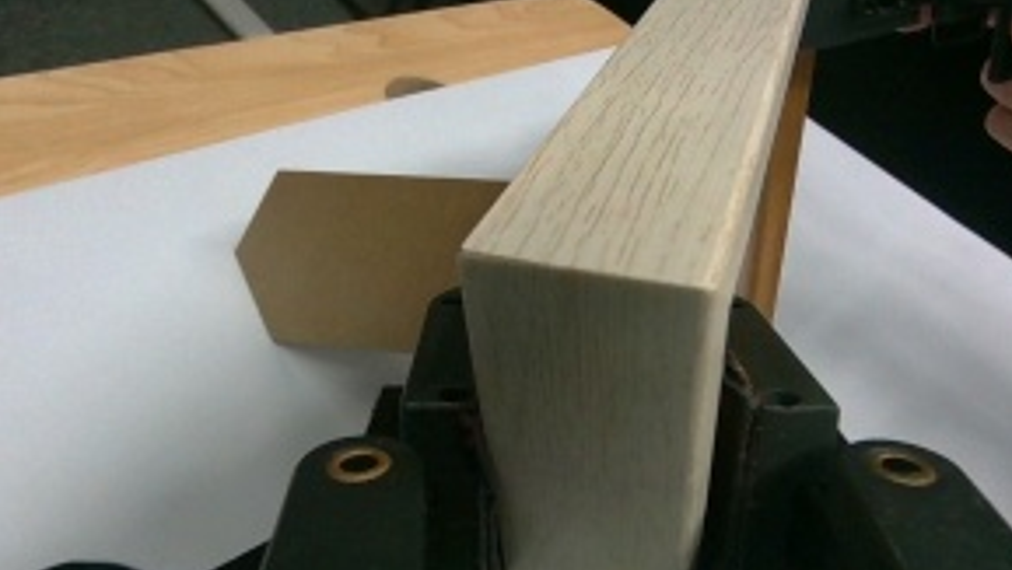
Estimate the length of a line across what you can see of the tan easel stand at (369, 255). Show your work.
Actual span ≈ 5.9 cm
Edge pixels: (366, 346), (372, 175)
Span in pixels = √((372 − 366)² + (346 − 175)²) = 171 px
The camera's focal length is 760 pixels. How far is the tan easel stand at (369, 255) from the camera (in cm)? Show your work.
Depth = focal length × actual span / span in pixels = 760 × 5.9 / 171 = 26.2 cm
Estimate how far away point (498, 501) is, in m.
0.08
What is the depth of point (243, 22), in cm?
151.7
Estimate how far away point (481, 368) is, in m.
0.07
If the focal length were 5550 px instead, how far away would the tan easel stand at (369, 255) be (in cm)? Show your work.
Depth = focal length × actual span / span in pixels = 5550 × 5.9 / 171 = 191.5 cm
